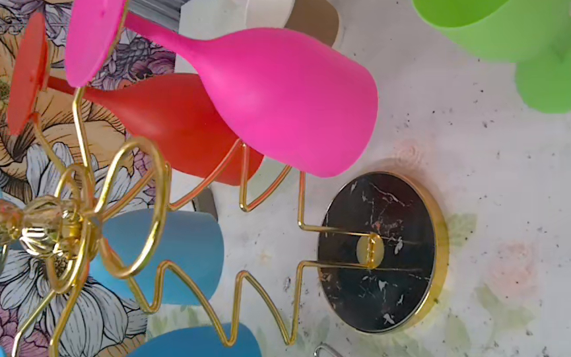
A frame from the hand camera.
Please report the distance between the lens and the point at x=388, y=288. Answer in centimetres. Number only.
41.4
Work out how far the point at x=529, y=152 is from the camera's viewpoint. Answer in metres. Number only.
0.350
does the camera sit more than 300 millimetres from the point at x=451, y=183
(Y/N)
Y
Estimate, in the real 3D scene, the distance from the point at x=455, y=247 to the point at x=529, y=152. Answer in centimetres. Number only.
10.2
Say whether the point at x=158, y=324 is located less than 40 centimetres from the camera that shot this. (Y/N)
N
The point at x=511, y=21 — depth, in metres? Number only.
0.228
